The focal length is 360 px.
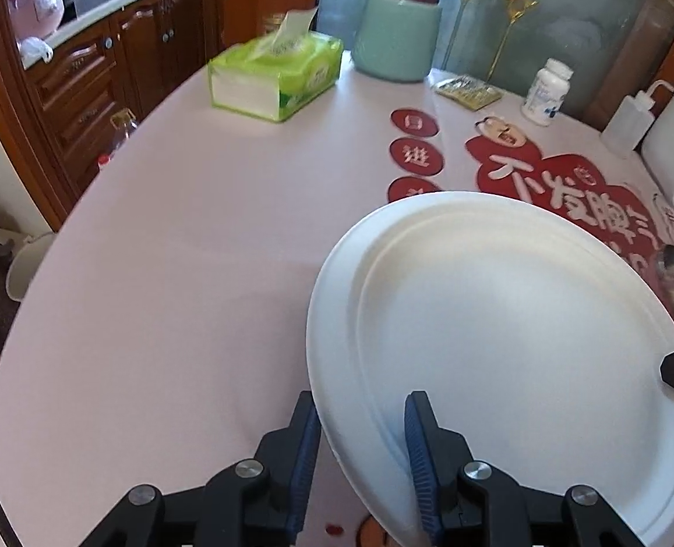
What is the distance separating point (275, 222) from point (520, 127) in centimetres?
37.1

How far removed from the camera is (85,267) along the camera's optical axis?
9.18 inches

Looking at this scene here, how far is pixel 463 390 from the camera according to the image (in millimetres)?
140

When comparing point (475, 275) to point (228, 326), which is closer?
point (475, 275)

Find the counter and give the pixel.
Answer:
(174, 279)

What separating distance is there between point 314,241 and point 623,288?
21.8 centimetres

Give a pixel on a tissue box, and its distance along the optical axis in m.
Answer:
[276, 73], 0.309 m

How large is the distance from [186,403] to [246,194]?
171mm

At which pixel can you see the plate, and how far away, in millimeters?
(507, 337), 159 millimeters

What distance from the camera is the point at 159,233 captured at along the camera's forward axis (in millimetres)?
256

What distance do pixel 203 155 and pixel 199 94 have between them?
13.8 centimetres

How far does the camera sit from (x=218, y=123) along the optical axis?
13.60 inches

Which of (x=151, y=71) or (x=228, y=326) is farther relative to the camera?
(x=151, y=71)

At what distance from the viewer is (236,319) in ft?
0.729

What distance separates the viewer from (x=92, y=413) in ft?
0.573

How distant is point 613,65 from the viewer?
415 mm

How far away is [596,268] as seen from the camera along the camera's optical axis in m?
0.181

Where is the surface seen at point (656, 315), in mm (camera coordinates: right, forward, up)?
(198, 156, -19)

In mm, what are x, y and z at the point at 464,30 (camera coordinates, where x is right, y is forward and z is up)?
(194, 454, 400)

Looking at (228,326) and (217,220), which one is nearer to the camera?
(228,326)
